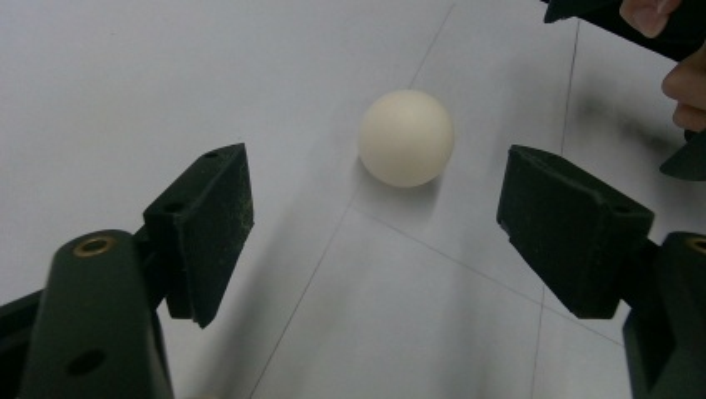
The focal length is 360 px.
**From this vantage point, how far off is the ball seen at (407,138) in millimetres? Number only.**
135

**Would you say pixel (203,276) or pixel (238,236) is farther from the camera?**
pixel (238,236)

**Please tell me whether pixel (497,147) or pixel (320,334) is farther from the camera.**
pixel (497,147)

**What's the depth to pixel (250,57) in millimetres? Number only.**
183

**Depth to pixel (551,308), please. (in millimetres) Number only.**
153

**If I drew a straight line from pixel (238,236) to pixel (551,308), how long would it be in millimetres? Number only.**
133

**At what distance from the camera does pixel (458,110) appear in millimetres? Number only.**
202

